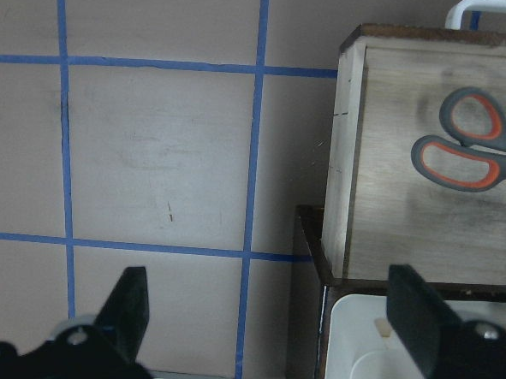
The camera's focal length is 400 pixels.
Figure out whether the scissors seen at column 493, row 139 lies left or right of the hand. right
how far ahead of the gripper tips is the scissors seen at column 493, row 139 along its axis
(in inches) 8.5
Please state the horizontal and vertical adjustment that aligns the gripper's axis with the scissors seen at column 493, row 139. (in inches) right by 8.4; up by 1.0
